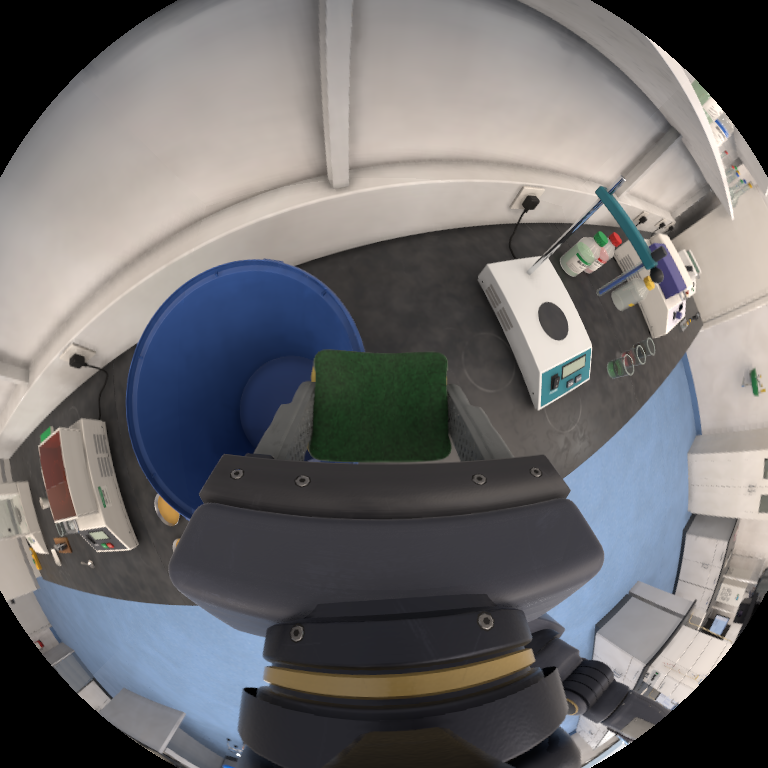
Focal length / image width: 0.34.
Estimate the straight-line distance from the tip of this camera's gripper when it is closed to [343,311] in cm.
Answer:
11.4

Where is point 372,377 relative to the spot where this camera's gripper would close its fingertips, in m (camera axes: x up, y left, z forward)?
(0.012, 0.005, -0.007)

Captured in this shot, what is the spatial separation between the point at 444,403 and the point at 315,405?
0.240ft

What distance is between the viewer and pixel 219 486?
6.0cm

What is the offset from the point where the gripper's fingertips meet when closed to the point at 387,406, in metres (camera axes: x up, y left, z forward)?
(-0.005, -0.004, -0.011)

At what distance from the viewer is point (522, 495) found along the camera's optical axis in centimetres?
6.3

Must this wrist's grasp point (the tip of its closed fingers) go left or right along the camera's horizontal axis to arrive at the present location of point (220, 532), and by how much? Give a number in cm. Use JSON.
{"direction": "left", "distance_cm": 3.6}

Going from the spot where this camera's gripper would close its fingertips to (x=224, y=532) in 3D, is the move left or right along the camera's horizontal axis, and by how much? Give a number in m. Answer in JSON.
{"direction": "left", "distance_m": 0.035}

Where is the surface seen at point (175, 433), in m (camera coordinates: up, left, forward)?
(-0.064, 0.271, 0.262)

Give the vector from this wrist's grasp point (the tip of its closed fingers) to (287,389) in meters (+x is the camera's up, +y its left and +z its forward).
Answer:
(-0.002, 0.178, 0.305)

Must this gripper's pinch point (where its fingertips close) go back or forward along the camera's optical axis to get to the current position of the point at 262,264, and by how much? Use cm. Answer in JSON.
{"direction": "forward", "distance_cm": 7.8}

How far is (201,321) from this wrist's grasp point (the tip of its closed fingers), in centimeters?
27.8

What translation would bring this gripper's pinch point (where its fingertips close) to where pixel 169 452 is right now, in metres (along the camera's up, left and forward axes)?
(-0.074, 0.256, 0.071)

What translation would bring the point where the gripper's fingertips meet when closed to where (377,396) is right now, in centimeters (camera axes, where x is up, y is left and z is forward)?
(0.1, 0.2, -1.0)

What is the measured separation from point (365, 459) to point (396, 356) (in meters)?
0.065

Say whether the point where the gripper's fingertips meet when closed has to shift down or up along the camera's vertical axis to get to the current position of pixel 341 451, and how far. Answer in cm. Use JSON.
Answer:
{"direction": "down", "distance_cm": 3.0}

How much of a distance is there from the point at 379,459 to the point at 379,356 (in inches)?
2.44

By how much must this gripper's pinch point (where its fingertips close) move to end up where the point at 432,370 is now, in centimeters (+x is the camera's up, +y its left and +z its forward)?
(1.6, -3.1, -0.9)

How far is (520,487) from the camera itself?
0.066 m

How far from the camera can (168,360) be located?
0.841 ft
